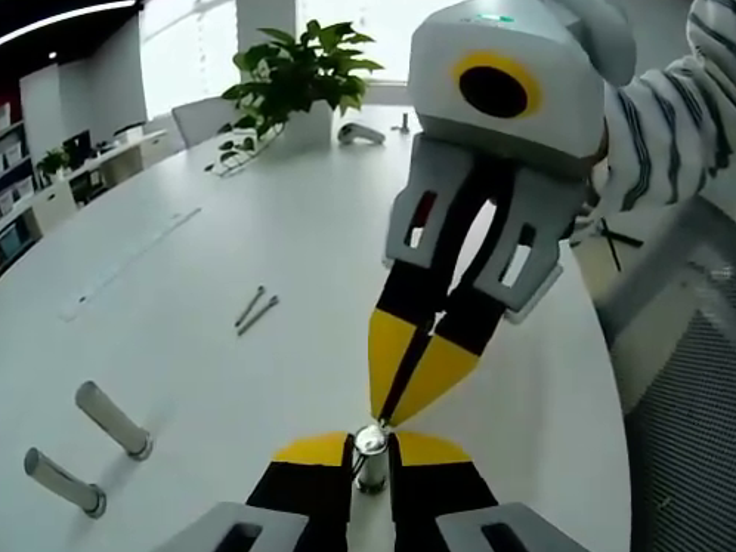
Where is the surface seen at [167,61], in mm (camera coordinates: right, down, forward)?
(-2259, -2503, 2412)

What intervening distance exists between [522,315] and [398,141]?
79.8 centimetres

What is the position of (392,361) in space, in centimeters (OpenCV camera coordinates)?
(1.0, 3.5, 12.5)

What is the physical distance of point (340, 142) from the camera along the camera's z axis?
0.799m

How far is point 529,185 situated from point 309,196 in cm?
41.0

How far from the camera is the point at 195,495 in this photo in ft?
0.439

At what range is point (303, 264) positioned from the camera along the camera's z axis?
326 mm

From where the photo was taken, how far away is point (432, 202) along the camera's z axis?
13.5cm

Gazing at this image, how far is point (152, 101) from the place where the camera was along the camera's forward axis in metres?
2.760

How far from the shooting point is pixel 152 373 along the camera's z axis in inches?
8.11

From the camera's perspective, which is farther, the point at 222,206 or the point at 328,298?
the point at 222,206

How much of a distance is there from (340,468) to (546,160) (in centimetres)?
13.2

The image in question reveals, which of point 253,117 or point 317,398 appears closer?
point 317,398

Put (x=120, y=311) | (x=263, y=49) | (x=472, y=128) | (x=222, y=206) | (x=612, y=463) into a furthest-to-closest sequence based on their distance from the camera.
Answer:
(x=263, y=49)
(x=222, y=206)
(x=120, y=311)
(x=612, y=463)
(x=472, y=128)

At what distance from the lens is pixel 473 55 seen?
0.074m

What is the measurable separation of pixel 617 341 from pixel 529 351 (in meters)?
0.123

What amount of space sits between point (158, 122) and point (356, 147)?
3.592 m

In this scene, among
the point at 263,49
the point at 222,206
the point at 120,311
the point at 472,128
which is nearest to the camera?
the point at 472,128

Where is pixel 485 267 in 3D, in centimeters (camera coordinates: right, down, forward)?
(4.6, -0.4, 11.8)

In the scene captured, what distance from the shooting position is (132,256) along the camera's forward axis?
0.360 metres

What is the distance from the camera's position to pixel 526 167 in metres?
0.116

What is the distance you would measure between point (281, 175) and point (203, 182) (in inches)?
7.47

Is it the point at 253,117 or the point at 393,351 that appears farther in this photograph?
the point at 253,117
